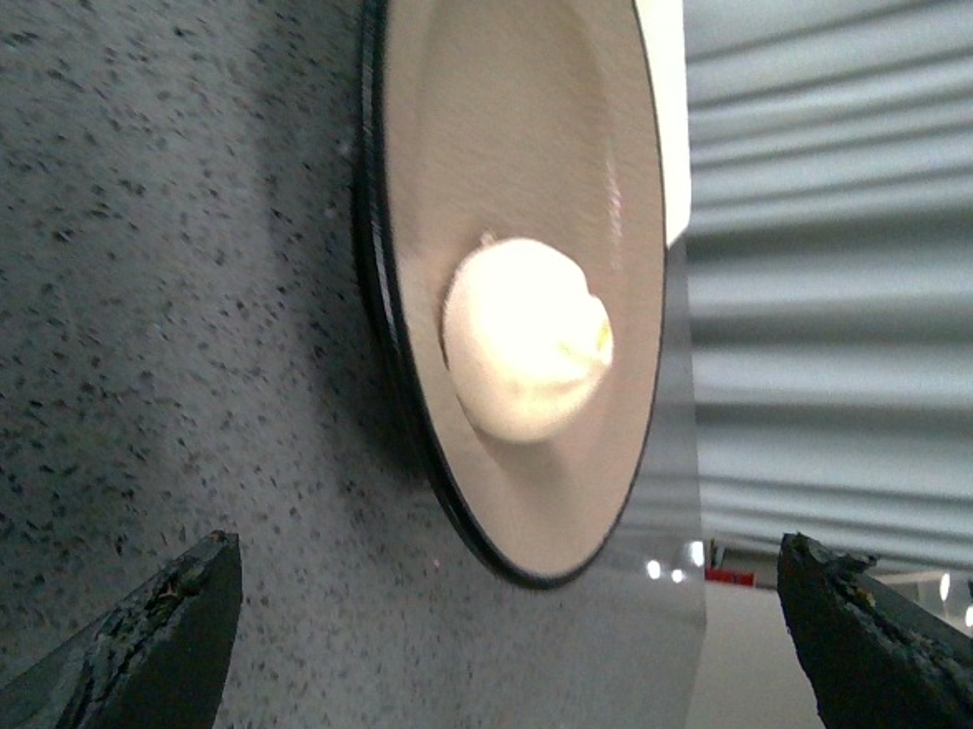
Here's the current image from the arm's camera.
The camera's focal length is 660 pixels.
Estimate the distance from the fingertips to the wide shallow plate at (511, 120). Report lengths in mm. about 179 millimeters
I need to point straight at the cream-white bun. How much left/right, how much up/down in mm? right 13 millimeters, up 3 millimeters
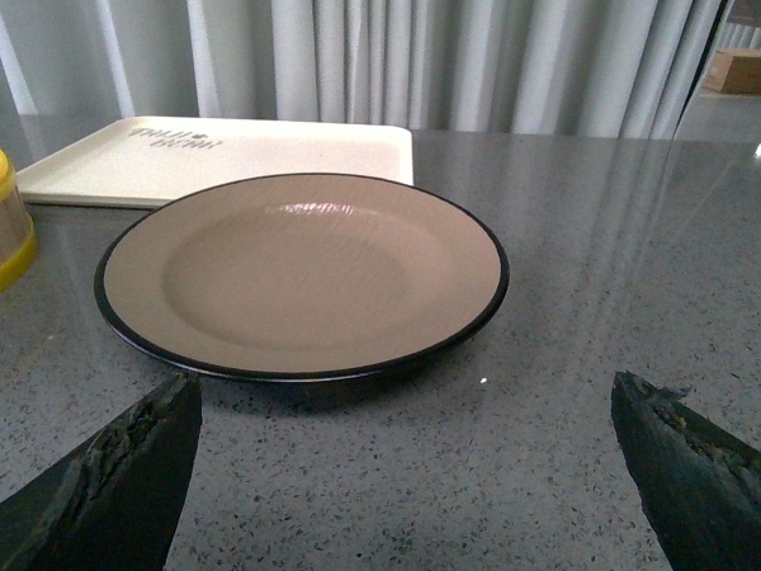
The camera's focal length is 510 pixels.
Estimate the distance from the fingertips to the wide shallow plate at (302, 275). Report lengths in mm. about 233 millimeters
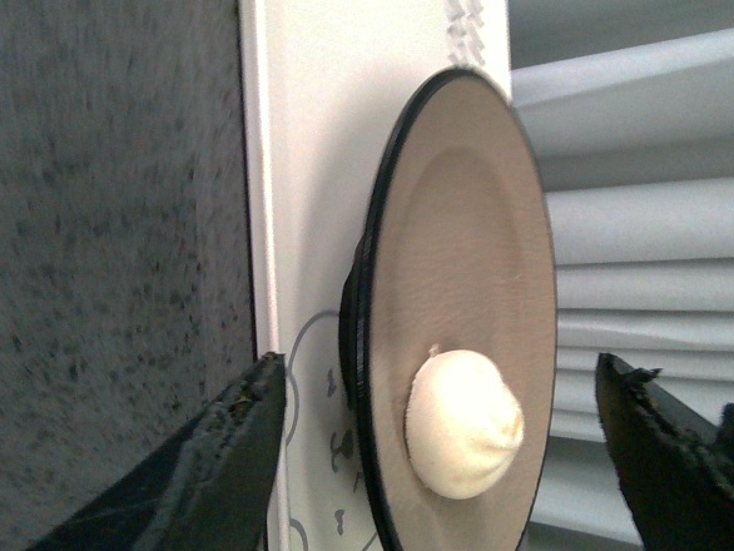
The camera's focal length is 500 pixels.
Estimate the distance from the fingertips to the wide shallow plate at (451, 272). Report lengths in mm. about 146 millimeters
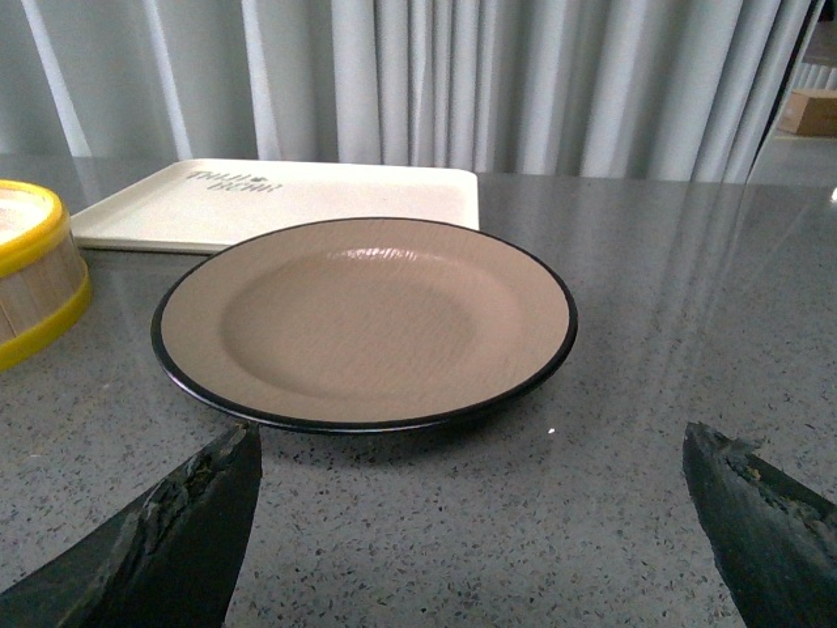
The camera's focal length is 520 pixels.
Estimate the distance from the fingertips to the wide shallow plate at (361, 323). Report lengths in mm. about 232 millimeters
